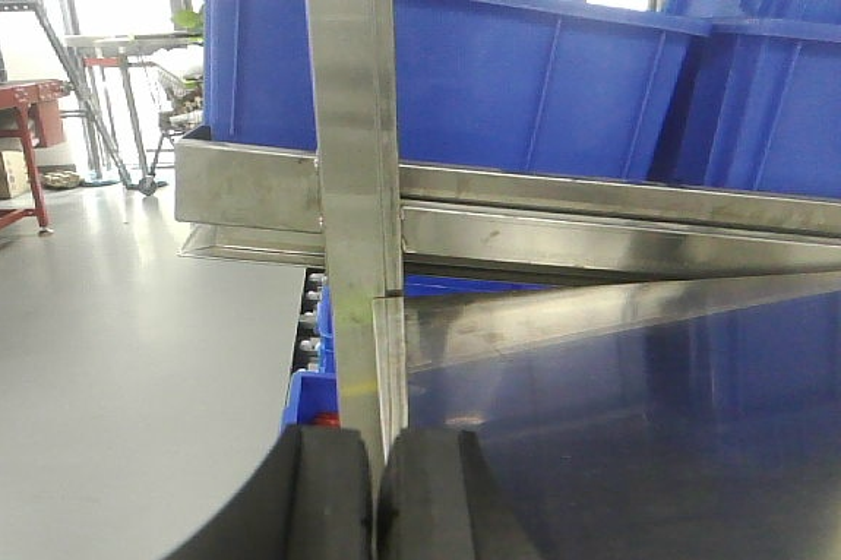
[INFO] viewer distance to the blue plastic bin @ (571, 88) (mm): 667
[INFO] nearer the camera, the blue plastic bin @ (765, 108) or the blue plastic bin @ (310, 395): blue plastic bin @ (765, 108)
